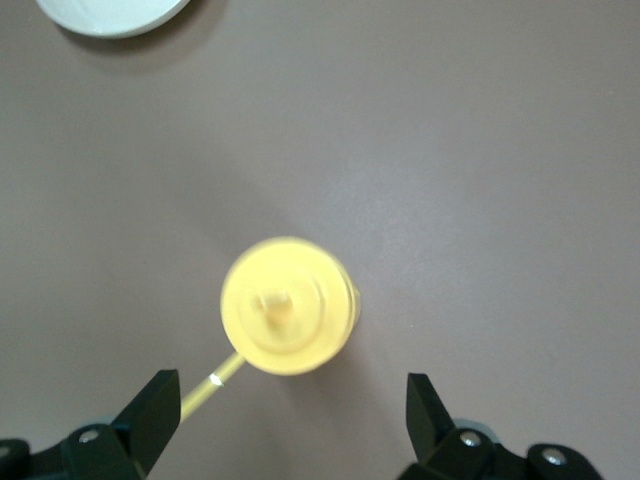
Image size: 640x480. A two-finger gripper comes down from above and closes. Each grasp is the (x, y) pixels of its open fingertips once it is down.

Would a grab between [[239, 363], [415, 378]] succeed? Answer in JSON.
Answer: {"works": false, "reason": "slips"}

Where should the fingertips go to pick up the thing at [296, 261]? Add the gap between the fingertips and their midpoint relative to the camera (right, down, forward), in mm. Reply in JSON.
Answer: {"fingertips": [[288, 227], [299, 389]], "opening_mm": 81, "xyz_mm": [-14, 32, 194]}

